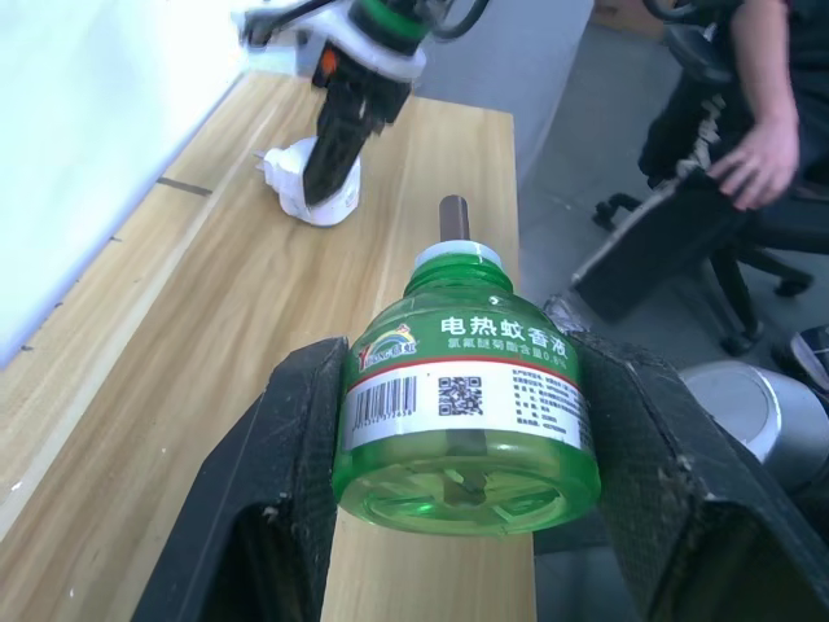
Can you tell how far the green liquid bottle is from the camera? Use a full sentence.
The image puts the green liquid bottle at a depth of 7 cm.
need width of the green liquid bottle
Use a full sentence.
The span of the green liquid bottle from edge to edge is 4 cm.
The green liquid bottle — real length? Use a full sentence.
The span of the green liquid bottle along its longest direction is 6 cm.
